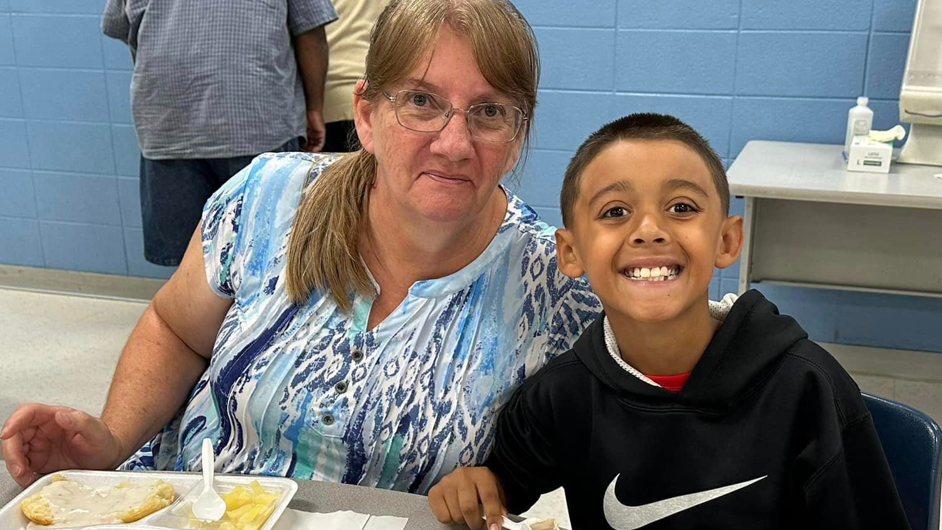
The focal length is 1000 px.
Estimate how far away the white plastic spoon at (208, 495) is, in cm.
108.1
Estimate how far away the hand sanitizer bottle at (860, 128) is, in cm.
300.4
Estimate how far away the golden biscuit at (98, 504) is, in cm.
109.0
